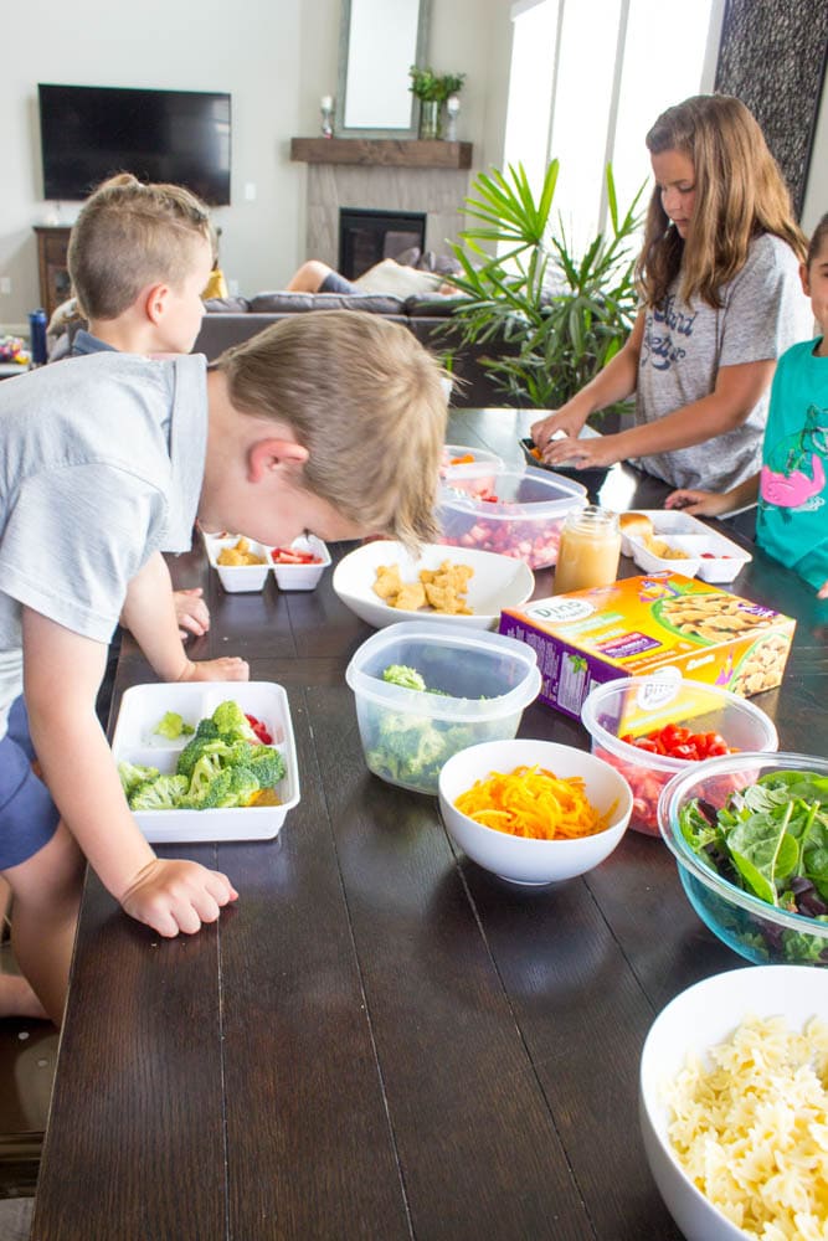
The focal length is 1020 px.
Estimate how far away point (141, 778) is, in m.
1.072
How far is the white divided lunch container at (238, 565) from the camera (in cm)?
162.7
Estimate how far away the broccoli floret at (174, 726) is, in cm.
118.8
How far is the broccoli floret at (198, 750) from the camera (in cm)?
110.9
